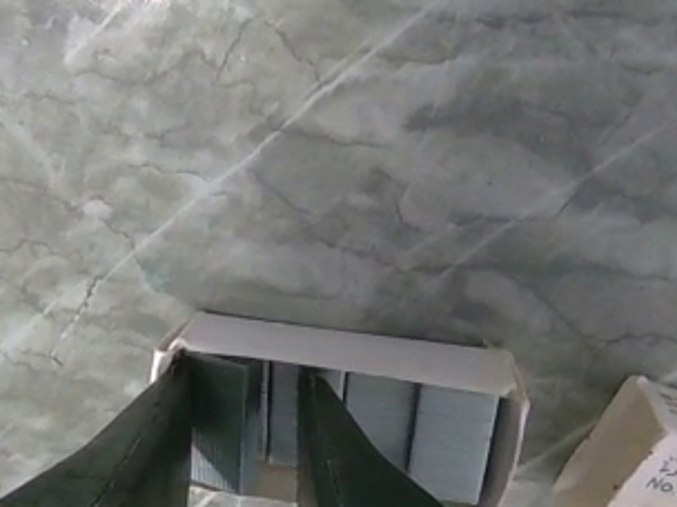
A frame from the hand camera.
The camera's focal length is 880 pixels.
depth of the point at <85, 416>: 16.4 centimetres
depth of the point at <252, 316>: 15.0 centimetres
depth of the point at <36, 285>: 15.0 centimetres
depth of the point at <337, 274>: 14.5 centimetres
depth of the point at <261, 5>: 12.4 centimetres
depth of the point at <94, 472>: 9.4 centimetres
